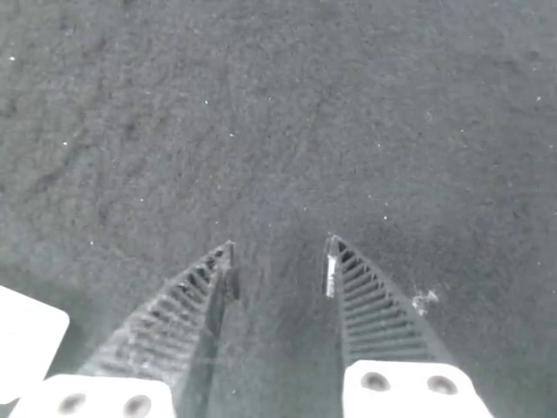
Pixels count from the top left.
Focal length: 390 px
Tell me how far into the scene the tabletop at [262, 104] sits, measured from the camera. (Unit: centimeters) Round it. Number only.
16
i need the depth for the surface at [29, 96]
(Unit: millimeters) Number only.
165
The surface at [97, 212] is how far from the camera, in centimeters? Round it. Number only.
16
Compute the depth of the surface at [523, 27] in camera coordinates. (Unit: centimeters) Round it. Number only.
17
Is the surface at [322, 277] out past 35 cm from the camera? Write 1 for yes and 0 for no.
0
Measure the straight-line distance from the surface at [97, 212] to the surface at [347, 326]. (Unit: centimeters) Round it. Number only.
11
